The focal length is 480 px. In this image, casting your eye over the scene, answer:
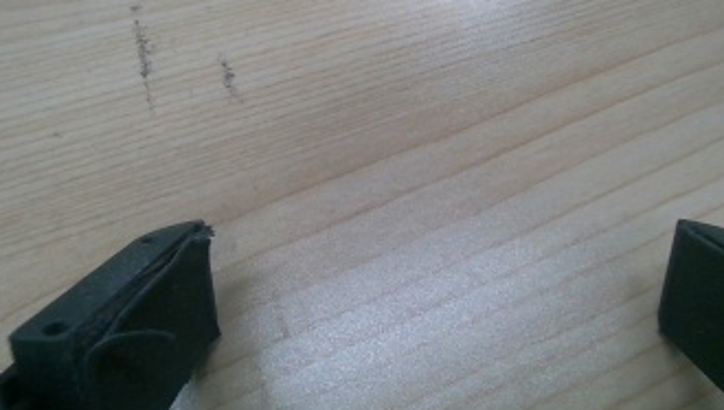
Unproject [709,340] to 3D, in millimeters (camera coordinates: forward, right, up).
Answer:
(71, 54, -21)

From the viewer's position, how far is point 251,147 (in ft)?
0.395

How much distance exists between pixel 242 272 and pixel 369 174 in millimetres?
37

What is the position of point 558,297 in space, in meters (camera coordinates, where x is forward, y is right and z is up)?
(0.099, 0.042, -0.020)

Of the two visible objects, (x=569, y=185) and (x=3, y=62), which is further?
(x=3, y=62)

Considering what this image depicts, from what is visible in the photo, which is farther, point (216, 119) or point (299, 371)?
point (216, 119)

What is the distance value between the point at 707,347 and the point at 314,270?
7.3cm

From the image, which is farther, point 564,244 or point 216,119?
point 216,119

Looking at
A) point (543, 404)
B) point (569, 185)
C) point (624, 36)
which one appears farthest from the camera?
point (624, 36)

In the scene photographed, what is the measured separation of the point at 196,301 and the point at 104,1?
11.3 cm

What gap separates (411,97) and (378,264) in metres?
0.047

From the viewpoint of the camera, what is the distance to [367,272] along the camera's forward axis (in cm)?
10.4

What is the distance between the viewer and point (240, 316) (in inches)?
3.98

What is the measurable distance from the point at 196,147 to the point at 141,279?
56 mm

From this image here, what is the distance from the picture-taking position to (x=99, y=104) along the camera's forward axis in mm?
129

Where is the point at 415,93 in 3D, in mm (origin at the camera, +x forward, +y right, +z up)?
(126, 14, 30)

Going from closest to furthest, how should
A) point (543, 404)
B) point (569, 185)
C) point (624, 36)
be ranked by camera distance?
point (543, 404)
point (569, 185)
point (624, 36)

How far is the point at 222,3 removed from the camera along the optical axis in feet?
0.475

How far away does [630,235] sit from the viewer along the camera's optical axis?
105 mm

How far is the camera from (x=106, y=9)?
14.6 centimetres

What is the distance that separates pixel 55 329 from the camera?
62 mm

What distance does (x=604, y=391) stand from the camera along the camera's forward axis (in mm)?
90

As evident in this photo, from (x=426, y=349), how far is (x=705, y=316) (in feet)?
0.160
